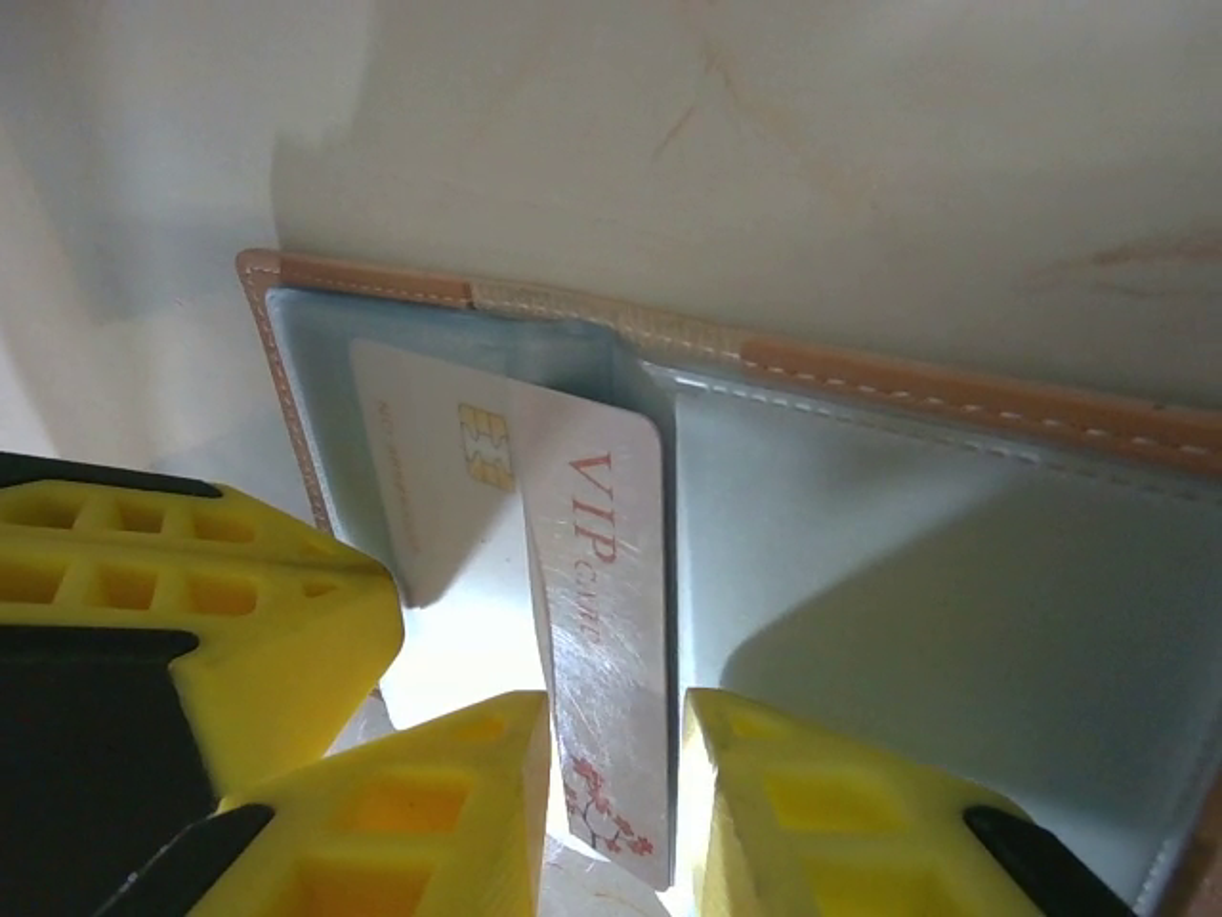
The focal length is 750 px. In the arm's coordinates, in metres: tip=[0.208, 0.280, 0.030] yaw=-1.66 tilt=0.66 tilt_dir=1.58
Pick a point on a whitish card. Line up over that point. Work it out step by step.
Whitish card: at (592, 631)
Spot straight below the gripper: (659, 683)
Error right in the picture ≈ -0.011 m
Error up in the picture ≈ 0.003 m
Picture right, in the arm's axes = (cos(yaw), sin(yaw)) = (cos(-1.66), sin(-1.66)) = (-0.089, -0.996)
Picture up, in the arm's axes = (-sin(yaw), cos(yaw)) = (0.996, -0.089)
Move = error right × picture right + error up × picture up = -0.011 × (-0.089, -0.996) + 0.003 × (0.996, -0.089) = (0.004, 0.011) m
Target = tip + move = (0.208, 0.280) + (0.004, 0.011) = (0.212, 0.291) m
Distance to move = √(0.004² + 0.011²) = 0.012 m
Lined up before the move (within 0.02 m)? 0.012 < 0.02, so yes
